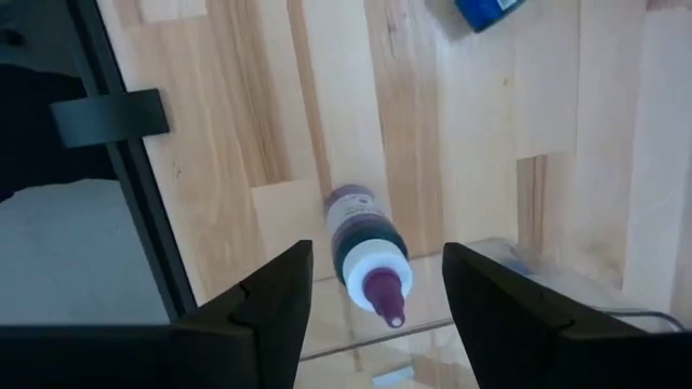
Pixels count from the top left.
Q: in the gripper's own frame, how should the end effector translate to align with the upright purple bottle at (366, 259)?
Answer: 3 mm left and 18 mm down in the gripper's frame.
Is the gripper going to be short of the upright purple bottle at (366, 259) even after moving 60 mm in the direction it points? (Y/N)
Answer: N
